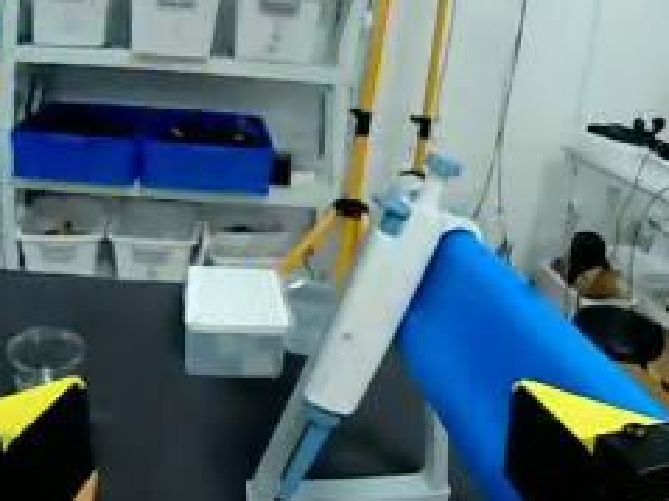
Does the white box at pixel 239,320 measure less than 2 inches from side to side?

no

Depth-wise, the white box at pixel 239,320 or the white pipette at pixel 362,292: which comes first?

the white pipette

